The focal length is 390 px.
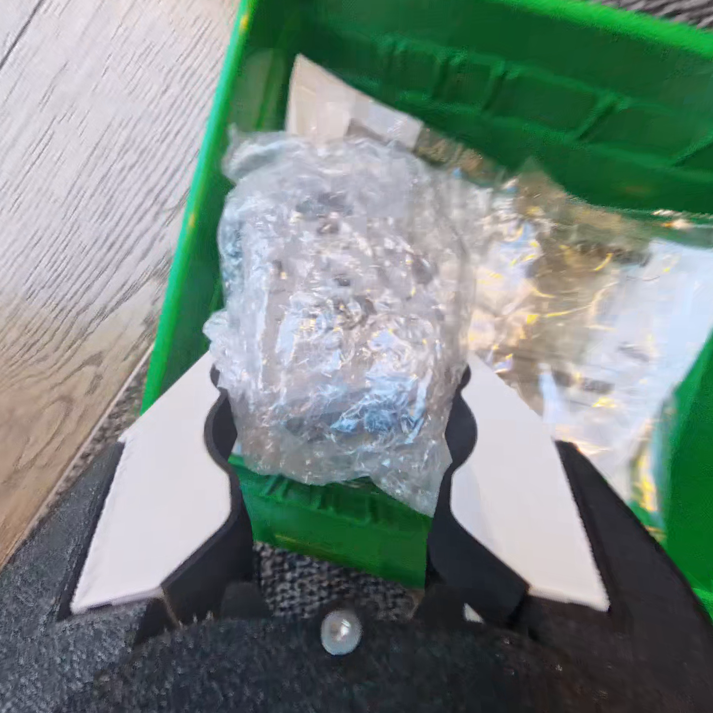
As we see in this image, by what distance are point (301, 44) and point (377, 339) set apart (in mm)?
153

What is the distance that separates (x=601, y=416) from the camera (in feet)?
0.609

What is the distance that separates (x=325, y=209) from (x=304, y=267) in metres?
0.019

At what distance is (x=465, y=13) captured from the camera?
0.149 meters

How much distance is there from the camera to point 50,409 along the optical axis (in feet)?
0.769

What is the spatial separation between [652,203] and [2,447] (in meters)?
0.405

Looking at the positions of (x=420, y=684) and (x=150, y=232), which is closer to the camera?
(x=420, y=684)

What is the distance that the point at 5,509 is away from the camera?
234mm

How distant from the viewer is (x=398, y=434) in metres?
0.110

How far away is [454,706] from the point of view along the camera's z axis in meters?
0.043

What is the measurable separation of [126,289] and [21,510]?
15.7 cm

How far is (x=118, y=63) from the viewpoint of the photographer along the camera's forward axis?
23.7 centimetres

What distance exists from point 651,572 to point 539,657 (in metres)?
0.029

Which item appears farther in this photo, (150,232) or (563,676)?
(150,232)

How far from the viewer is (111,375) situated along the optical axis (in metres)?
0.236

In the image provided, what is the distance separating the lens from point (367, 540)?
0.494 ft

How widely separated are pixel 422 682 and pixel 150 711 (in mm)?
32

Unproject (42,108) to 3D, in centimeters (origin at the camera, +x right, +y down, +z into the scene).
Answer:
(-18.8, -14.7, 23.6)

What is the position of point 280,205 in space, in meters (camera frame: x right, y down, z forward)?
(-0.023, -0.043, 0.115)

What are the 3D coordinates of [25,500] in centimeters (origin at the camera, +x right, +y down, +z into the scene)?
(-21.3, 9.3, 23.4)
